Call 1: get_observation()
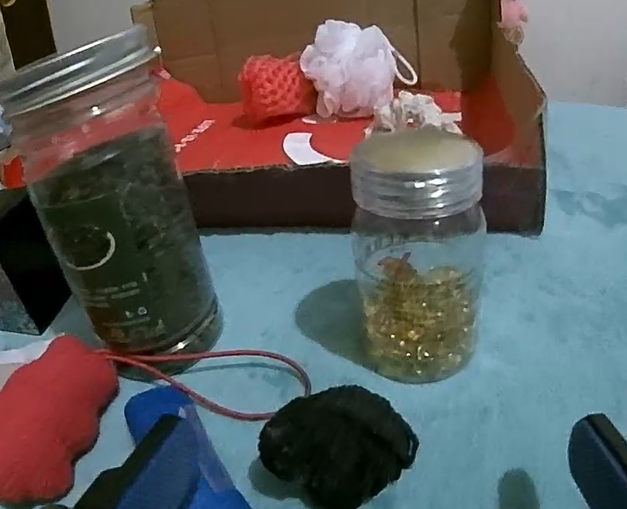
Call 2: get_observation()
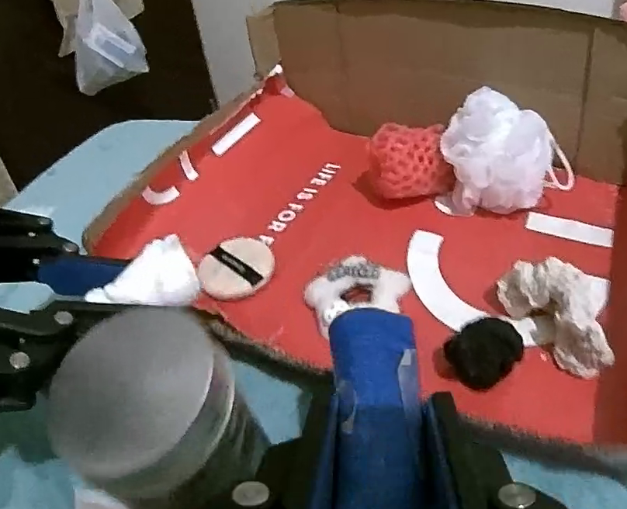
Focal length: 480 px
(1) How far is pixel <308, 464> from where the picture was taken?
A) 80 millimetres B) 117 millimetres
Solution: A) 80 millimetres
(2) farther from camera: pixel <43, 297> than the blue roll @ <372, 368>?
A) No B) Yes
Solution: B) Yes
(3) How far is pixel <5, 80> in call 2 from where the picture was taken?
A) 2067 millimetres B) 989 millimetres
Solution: B) 989 millimetres
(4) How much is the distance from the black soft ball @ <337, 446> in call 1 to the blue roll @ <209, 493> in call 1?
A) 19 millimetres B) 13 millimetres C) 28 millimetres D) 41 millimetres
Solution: D) 41 millimetres
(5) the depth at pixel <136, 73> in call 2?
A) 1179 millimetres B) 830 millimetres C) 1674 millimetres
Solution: A) 1179 millimetres
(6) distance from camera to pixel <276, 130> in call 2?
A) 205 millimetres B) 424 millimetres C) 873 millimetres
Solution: B) 424 millimetres
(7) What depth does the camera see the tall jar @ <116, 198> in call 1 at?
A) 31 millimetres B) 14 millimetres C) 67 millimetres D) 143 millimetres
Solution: D) 143 millimetres
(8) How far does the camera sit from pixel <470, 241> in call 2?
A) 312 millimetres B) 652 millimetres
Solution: A) 312 millimetres
